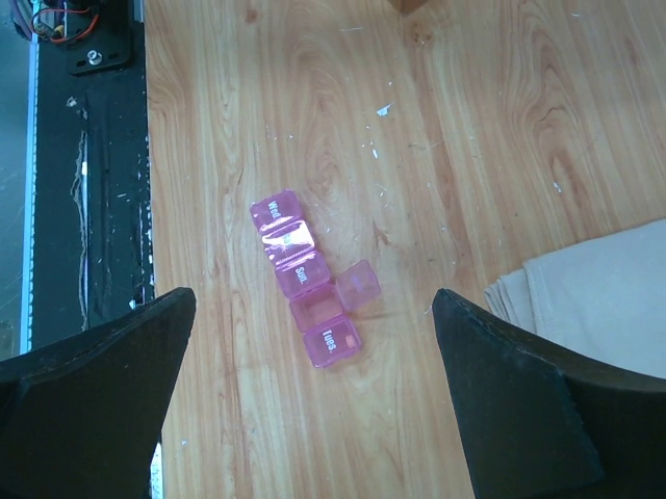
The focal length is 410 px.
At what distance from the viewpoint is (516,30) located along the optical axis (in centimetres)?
36.3

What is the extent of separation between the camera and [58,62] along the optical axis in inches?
16.52

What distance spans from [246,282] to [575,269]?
25.4 cm

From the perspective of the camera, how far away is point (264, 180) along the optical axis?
36.3 centimetres

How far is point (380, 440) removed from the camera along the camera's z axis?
0.305 meters

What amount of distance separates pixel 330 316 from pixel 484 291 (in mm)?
123

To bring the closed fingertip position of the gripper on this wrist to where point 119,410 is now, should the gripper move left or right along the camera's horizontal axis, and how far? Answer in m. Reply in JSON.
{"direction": "left", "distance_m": 0.046}

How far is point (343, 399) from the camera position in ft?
1.033

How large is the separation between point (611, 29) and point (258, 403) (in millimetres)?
439

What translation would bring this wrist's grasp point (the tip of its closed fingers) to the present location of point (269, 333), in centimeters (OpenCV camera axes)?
(-4.4, 5.2, 18.4)

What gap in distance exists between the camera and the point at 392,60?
1.222 feet

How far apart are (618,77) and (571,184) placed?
0.350ft

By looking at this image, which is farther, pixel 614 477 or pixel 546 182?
pixel 546 182

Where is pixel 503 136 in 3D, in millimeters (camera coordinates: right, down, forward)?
(148, -94, 343)

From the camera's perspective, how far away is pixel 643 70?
1.114ft

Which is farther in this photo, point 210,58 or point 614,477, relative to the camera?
point 210,58

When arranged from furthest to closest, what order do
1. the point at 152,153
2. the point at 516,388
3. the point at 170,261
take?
1. the point at 152,153
2. the point at 170,261
3. the point at 516,388

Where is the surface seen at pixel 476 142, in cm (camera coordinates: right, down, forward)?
(12.5, -8.9, 34.5)

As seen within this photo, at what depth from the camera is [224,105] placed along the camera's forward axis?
0.386 metres

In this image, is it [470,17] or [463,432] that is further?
[470,17]

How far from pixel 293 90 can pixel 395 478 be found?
13.36 inches

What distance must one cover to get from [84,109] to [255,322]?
0.922ft

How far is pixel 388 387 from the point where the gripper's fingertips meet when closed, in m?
0.193

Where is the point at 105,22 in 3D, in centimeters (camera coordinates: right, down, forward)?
(-23.3, -23.4, 41.7)

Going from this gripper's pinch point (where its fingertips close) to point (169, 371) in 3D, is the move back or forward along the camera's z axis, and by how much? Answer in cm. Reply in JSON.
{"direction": "back", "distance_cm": 2.0}

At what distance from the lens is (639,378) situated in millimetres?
70

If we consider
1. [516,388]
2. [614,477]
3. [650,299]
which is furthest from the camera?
[650,299]
